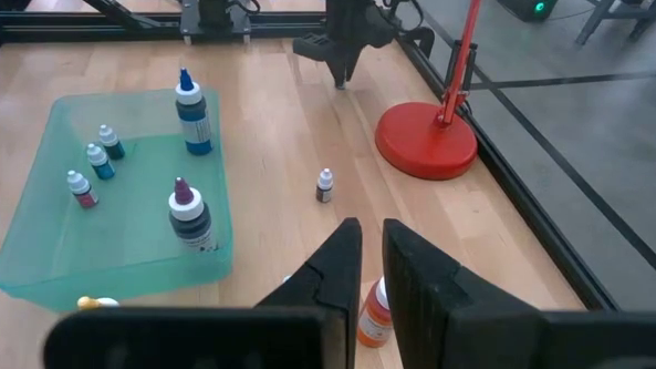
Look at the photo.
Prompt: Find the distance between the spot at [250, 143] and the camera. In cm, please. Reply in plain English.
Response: The distance from the camera to the spot at [250, 143] is 50.4 cm.

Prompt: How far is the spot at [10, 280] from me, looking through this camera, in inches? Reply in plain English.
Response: From the viewpoint of this photo, the spot at [10, 280] is 11.6 in away.

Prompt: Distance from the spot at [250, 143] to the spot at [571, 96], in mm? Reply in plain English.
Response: The distance of the spot at [571, 96] from the spot at [250, 143] is about 2791 mm.

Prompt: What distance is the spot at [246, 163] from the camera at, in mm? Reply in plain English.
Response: Along the camera's viewing axis, the spot at [246, 163] is 478 mm out.

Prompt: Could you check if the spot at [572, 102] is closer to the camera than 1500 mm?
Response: No.

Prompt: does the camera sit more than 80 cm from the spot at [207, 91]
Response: No.

